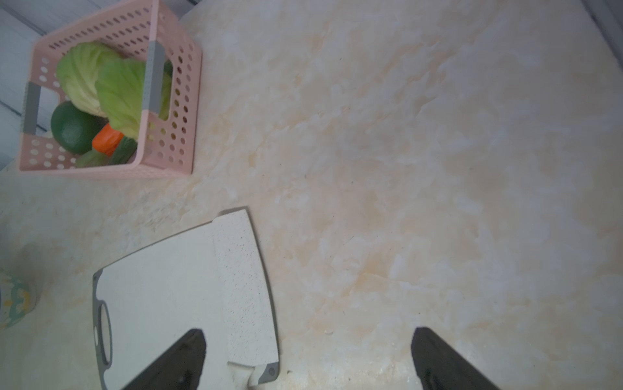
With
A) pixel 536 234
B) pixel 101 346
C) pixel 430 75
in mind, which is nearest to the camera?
pixel 536 234

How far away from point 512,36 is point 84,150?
60.0cm

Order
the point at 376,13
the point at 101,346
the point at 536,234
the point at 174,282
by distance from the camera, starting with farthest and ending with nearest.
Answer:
1. the point at 101,346
2. the point at 174,282
3. the point at 376,13
4. the point at 536,234

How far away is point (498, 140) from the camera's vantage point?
21.1cm

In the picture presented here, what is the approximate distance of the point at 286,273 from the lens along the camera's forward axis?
0.269 m

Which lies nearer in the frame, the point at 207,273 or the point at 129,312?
the point at 207,273

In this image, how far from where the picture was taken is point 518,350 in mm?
192

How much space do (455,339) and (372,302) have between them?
0.261 ft

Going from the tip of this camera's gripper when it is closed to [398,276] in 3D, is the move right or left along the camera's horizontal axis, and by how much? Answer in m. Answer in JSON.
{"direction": "right", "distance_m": 0.093}

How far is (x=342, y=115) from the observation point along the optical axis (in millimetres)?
265

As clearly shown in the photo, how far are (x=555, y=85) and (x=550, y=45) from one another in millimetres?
38

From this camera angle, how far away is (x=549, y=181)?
19.5 centimetres

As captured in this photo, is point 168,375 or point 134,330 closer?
point 168,375

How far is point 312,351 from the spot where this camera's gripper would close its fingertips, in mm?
191

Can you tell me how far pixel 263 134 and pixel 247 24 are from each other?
0.166 meters

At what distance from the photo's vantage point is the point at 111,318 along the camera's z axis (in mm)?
360

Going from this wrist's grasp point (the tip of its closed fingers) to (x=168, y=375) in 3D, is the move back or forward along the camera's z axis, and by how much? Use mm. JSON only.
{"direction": "back", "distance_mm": 28}

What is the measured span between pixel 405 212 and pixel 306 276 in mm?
131

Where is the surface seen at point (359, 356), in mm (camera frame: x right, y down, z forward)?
(55, 155, 234)

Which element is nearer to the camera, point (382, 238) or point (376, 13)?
point (382, 238)

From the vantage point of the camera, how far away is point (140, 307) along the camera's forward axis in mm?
340

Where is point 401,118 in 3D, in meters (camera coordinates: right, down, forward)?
(0.103, -0.086, 0.242)

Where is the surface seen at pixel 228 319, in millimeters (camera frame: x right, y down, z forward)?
(-106, 144, 287)

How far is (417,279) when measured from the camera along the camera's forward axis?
0.222m

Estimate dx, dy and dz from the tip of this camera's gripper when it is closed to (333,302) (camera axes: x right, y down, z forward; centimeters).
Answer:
(2.7, 5.6, 15.2)

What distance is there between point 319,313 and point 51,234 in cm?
56.6

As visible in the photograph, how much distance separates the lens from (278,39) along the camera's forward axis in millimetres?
306
